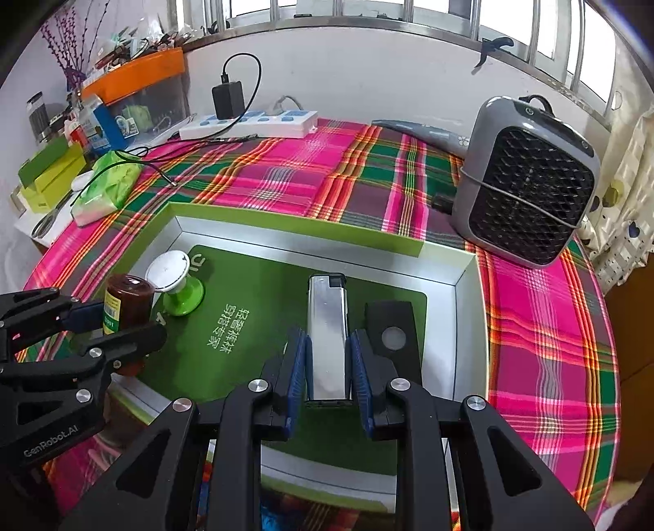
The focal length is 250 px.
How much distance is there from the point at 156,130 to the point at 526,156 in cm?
66.9

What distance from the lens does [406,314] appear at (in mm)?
128

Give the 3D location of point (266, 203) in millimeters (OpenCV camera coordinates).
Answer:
(-55, -66, 225)

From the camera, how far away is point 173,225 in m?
0.188

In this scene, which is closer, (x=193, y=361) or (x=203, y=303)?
(x=193, y=361)

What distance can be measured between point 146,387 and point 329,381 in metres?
0.116

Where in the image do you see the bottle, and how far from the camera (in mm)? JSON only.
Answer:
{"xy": [127, 302], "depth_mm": 99}

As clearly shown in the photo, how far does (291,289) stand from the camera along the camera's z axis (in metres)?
0.164

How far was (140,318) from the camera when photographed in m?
0.108

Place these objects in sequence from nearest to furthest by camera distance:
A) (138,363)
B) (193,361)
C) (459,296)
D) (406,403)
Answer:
(406,403), (138,363), (193,361), (459,296)

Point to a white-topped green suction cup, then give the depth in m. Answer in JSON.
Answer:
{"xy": [172, 278], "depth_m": 0.130}

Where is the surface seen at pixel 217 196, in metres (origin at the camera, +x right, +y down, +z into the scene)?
(-0.112, -0.081, 0.236)

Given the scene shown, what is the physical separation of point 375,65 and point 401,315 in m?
0.503

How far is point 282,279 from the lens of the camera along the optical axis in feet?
0.553

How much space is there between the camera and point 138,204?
0.788 feet

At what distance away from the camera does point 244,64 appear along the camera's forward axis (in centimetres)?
40.2

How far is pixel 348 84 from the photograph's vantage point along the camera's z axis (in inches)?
16.23

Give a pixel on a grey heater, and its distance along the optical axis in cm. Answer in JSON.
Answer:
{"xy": [527, 184], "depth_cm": 12.6}

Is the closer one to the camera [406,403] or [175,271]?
[406,403]

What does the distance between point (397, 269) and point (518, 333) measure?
0.347 feet

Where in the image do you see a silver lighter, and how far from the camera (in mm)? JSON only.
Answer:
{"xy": [327, 327], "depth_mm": 128}
